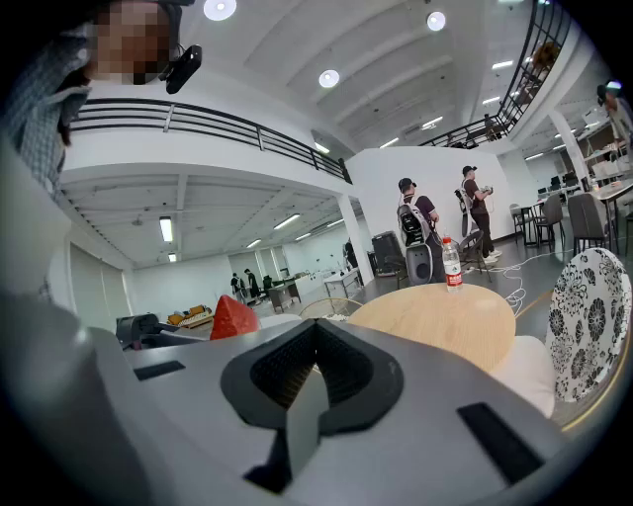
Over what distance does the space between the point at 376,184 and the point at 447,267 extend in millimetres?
3913

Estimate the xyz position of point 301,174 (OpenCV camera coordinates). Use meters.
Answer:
(-0.271, -1.343, 2.582)

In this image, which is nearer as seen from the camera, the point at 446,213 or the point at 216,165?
the point at 216,165

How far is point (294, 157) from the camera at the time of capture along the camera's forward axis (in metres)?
2.770

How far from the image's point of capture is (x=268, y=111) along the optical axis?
8.508 feet

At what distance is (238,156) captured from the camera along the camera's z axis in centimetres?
169.9

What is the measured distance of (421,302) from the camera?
0.494m

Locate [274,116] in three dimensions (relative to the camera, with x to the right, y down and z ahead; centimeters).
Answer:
(-94.8, -300.8, 270.6)

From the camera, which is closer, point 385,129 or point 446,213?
point 446,213

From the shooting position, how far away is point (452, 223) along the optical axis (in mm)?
2587

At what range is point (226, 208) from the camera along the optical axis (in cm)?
286.6

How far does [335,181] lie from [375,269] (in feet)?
8.289

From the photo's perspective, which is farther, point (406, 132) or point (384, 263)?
point (406, 132)

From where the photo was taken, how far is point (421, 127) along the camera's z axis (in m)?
3.809

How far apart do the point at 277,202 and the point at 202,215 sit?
1695 mm

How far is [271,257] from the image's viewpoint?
5914 millimetres

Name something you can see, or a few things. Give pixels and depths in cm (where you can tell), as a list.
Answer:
- table [435,321]: 36.2 cm
- watermelon [234,319]

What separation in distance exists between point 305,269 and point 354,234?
9.681ft
